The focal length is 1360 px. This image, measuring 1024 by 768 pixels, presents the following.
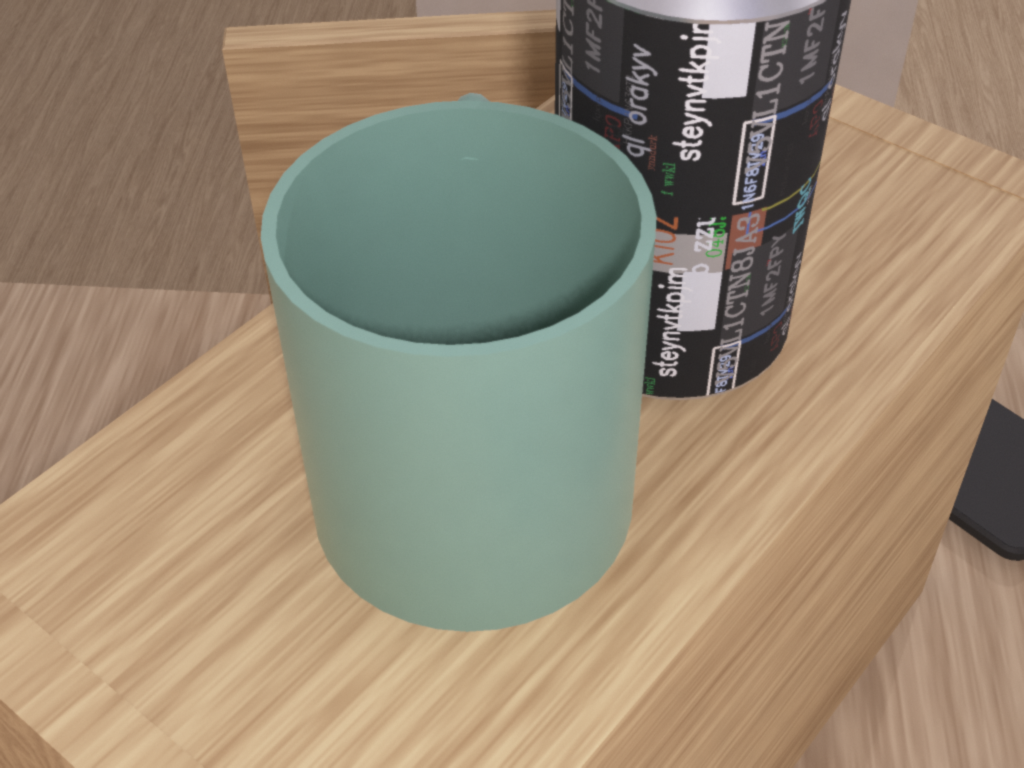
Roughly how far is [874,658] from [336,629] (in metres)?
0.308

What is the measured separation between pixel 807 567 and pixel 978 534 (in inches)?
9.64

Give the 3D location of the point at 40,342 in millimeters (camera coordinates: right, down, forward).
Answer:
(-237, -21, 686)

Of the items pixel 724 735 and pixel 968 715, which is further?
pixel 968 715

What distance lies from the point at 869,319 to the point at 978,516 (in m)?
0.243

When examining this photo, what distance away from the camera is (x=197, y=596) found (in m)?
0.324

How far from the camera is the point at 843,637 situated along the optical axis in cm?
47.6

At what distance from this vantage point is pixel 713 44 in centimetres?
28.1

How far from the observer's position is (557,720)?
0.986ft

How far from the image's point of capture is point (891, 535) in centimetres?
45.7

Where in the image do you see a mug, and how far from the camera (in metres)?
(465,431), 0.265 metres

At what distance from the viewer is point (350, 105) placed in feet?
1.663

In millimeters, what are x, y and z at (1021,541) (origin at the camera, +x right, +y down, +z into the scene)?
(218, 67, 584)

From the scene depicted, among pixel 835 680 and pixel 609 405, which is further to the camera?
pixel 835 680

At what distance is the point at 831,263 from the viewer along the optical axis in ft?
1.320

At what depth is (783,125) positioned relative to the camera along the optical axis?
0.989 feet

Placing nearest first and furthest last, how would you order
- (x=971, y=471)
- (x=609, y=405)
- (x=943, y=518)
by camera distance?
(x=609, y=405) < (x=943, y=518) < (x=971, y=471)

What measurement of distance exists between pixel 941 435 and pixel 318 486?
230mm
